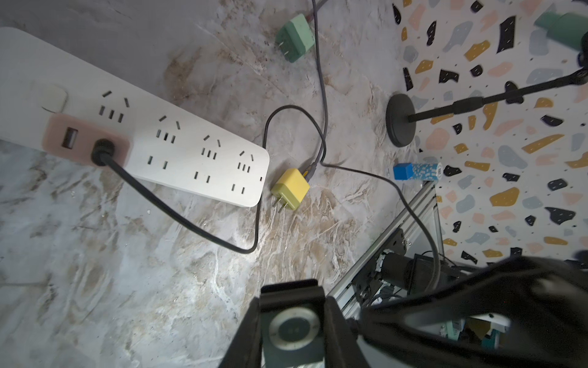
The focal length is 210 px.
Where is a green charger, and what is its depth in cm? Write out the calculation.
Pixel: (295, 37)
Edge pixels: (280, 49), (310, 28)
Size in the image = √((310 - 280)² + (49 - 28)²) = 37 px
Physical size ≈ 5.3 cm
Depth = focal length · physical size / size in the image = 210 · 5.3 / 37 = 30.1 cm
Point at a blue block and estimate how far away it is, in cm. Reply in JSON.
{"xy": [403, 169], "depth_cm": 49.2}
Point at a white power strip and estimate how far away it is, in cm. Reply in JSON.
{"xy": [186, 155], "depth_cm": 21.4}
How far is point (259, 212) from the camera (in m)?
0.295
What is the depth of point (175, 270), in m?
0.237
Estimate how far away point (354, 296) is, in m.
0.421
